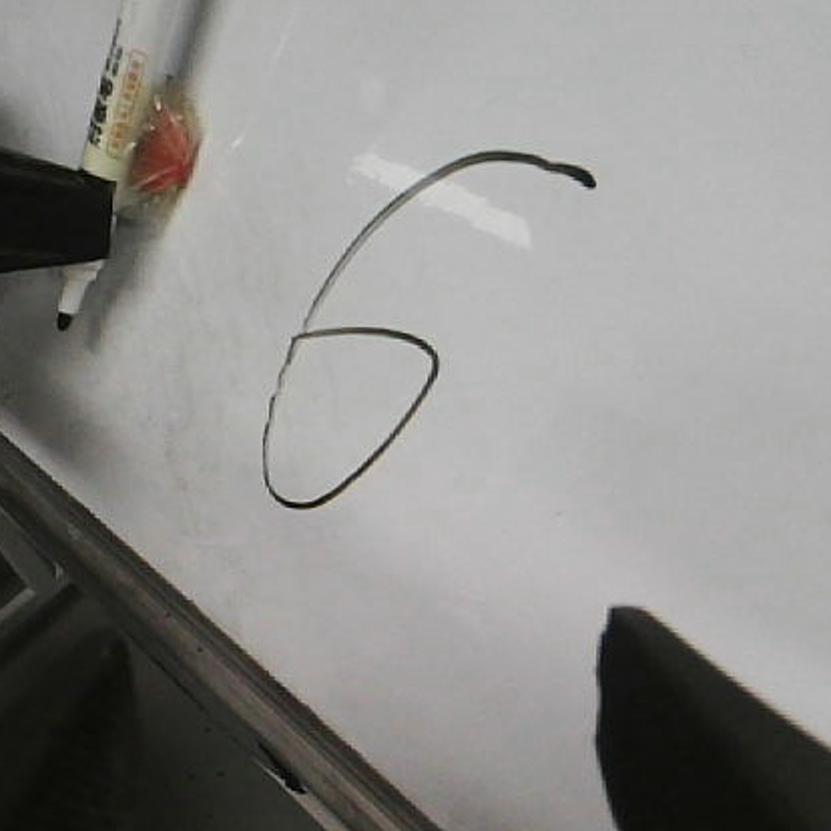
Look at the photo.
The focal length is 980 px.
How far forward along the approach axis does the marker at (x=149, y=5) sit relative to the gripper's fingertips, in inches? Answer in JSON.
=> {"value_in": 9.6}
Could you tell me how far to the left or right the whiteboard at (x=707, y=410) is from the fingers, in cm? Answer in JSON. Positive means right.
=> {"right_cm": 7.8}
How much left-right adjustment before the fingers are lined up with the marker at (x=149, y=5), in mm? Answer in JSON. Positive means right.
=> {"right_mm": -66}
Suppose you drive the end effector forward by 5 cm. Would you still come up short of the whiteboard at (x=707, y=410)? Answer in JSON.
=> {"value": true}
